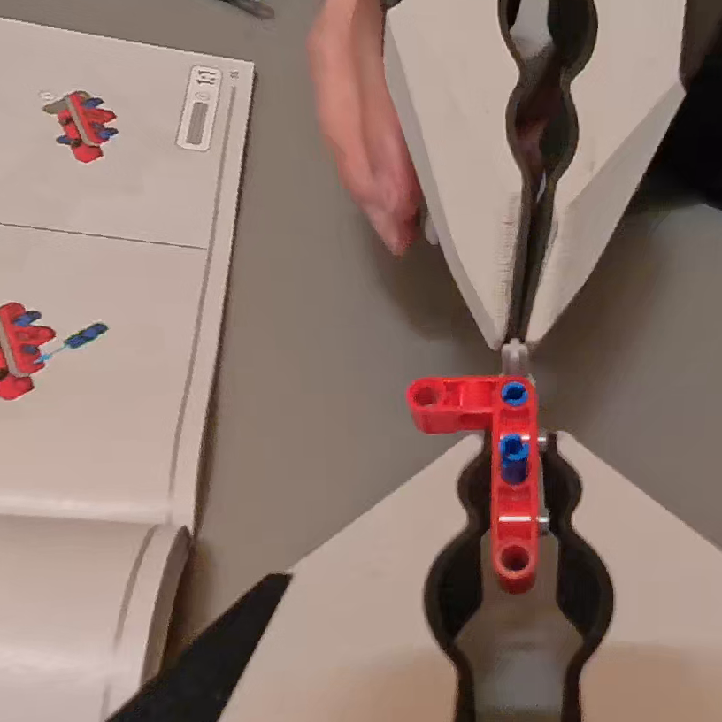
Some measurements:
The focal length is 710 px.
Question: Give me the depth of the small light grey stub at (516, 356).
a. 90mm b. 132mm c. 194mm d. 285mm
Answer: b

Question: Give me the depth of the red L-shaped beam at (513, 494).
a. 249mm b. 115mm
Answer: b

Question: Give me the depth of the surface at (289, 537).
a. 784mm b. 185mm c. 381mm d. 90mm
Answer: b

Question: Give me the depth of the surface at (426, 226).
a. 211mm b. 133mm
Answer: a

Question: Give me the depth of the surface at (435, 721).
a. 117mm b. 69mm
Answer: b

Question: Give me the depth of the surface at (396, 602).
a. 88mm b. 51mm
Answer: a

